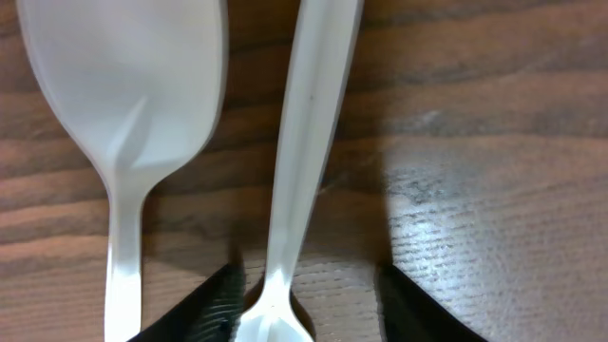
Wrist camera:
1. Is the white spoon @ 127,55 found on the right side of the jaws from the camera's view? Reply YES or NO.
NO
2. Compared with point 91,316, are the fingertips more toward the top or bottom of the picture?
top
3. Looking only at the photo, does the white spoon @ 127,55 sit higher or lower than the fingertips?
higher
